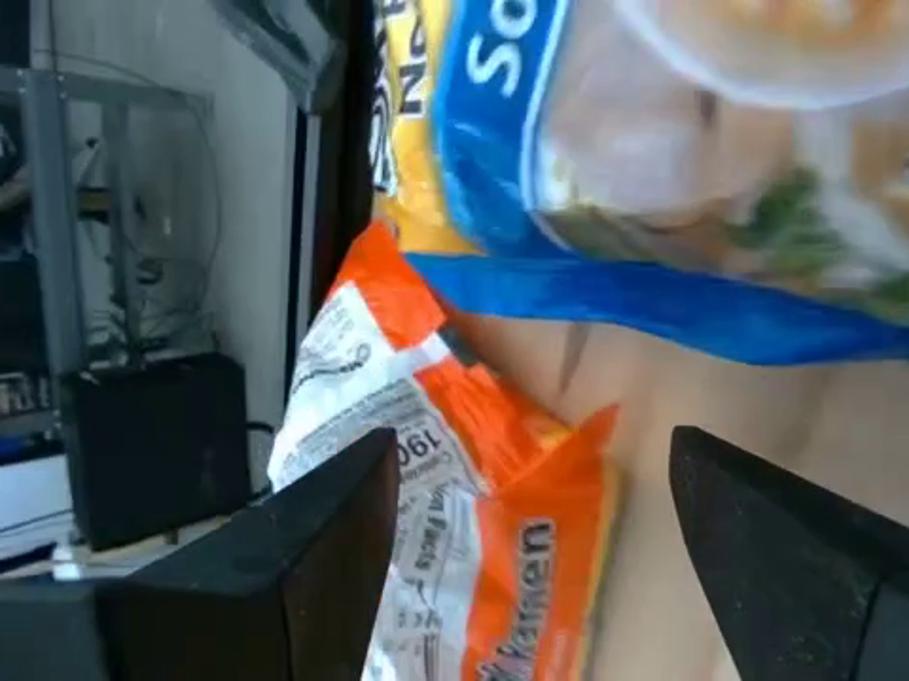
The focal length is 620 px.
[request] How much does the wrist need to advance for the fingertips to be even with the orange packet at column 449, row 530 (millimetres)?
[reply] Approx. 21 mm
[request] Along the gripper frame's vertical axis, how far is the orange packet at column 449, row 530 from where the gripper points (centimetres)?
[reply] Down 3.4 cm
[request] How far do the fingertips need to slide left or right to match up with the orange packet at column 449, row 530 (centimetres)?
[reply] Left 1.8 cm
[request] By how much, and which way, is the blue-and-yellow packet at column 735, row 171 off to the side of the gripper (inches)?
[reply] Right 0.8 in
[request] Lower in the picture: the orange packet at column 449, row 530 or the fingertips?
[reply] The orange packet at column 449, row 530
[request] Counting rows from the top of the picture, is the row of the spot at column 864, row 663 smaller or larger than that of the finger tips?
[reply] Larger
